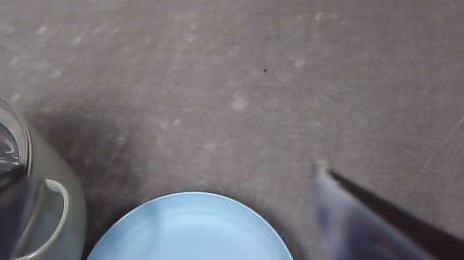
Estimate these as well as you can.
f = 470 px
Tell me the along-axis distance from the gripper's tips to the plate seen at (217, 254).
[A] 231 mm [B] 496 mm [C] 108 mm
[A]
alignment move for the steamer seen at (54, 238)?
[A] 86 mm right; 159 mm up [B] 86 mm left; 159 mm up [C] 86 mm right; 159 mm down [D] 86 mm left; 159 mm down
[D]
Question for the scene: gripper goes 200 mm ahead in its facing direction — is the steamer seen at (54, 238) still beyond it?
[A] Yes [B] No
[B]
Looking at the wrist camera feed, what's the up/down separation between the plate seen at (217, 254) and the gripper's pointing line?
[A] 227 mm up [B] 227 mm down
[B]
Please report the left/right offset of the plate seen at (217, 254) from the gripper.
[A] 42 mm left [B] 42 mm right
[B]
